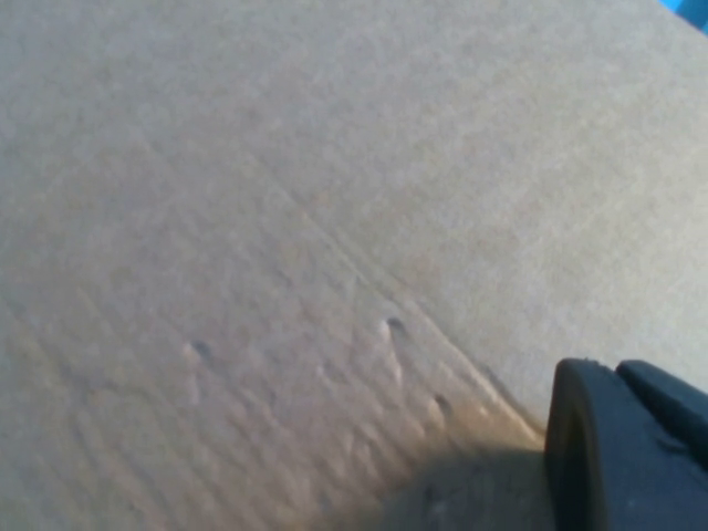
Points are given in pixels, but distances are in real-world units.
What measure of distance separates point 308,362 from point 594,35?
0.124 metres

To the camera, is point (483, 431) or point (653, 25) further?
point (653, 25)

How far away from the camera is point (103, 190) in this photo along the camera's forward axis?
13.1 centimetres

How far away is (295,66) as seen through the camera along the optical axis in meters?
0.157

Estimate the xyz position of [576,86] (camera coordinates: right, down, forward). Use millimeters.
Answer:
(55, -46, 169)

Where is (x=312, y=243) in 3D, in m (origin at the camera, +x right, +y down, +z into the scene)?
(-0.009, -0.006, 0.131)

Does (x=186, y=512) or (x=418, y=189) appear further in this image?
(x=418, y=189)

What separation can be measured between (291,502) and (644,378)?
0.191 ft

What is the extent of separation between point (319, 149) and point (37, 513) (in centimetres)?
8.6

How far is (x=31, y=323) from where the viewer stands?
0.378 ft

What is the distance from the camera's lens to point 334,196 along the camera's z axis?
138mm

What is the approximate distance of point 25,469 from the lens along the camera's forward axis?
10.3cm

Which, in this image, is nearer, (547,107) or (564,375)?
(564,375)

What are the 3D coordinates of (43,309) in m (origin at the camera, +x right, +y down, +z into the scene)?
(-0.054, 0.006, 0.117)

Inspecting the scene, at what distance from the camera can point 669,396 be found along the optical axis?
9.8cm

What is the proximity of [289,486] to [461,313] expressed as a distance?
45 millimetres

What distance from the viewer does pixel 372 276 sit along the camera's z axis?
5.08 inches

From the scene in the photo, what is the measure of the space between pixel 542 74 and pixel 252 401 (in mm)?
110

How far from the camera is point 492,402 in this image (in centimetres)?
12.0

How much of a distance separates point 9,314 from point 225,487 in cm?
4.8

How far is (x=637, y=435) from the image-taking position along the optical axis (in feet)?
0.290
